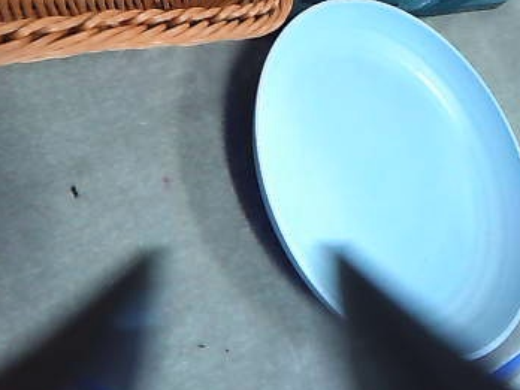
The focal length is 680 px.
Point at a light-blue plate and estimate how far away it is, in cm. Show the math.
Position in the image: (390, 165)
Edges: (308, 9), (480, 354)
Span in pixels = √((480 − 308)² + (354 − 9)²) = 385 px
True span ≈ 20.1 cm
Distance from the camera = focal length × true span / span in pixels = 680 × 20.1 / 385 = 35.5 cm
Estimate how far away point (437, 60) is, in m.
0.43
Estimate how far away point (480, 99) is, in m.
0.43
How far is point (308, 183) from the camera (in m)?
0.35
